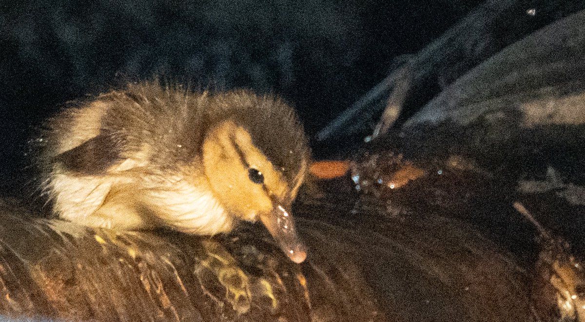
The camera depth at the duckling is 260 mm.
The spot at pixel <478, 146> appears at a camera distance of 272 mm.
Relative to the camera, the spot at pixel <193, 231> sits at a depth of 266 mm.
The straight-line distance between the spot at pixel <66, 195> and the duckling located at <178, 160> is 42 mm.
The depth of the spot at pixel <12, 79> is 285 mm.
